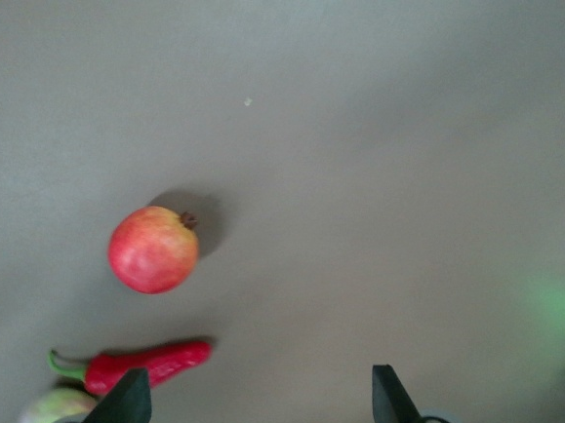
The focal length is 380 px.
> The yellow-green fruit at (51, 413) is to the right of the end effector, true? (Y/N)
N.
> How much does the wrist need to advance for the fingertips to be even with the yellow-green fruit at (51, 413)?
0.192 m.
